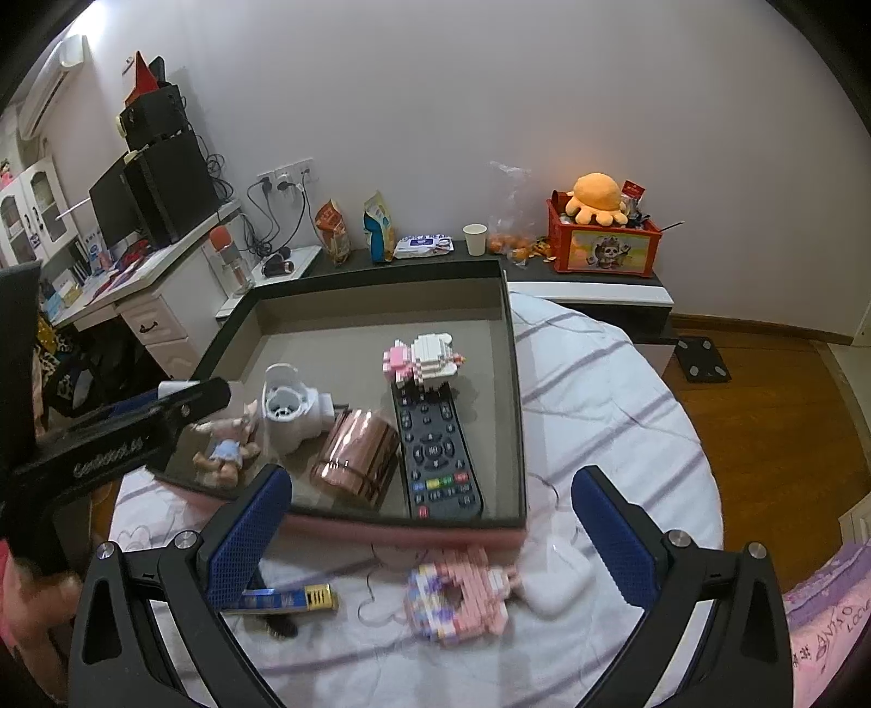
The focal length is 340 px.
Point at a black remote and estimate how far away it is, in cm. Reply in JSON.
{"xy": [442, 488], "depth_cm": 20.0}
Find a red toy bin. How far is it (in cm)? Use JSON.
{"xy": [582, 249], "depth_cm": 83.7}
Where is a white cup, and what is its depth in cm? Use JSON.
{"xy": [476, 232], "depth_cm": 96.8}
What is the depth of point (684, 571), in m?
0.050
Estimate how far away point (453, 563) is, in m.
0.164
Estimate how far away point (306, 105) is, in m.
0.775
